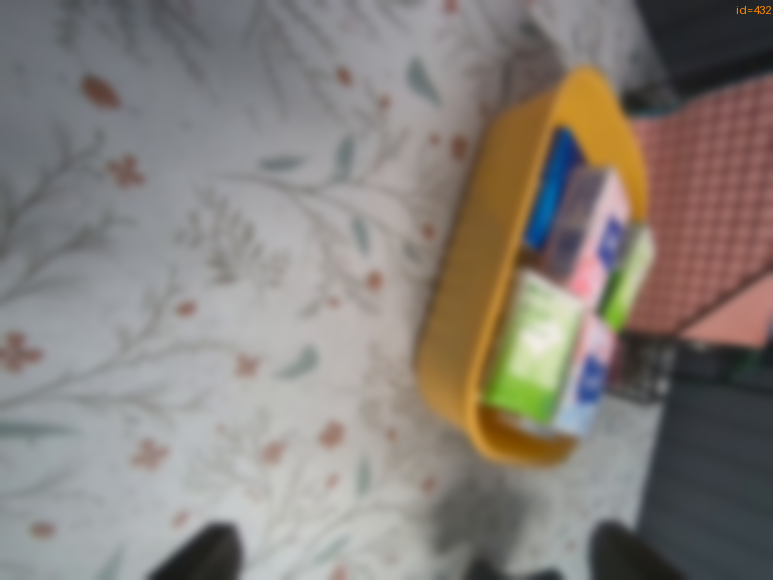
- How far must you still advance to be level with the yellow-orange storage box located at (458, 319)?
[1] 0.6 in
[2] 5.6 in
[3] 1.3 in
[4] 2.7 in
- [2]
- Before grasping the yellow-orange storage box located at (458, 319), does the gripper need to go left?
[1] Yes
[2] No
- [2]
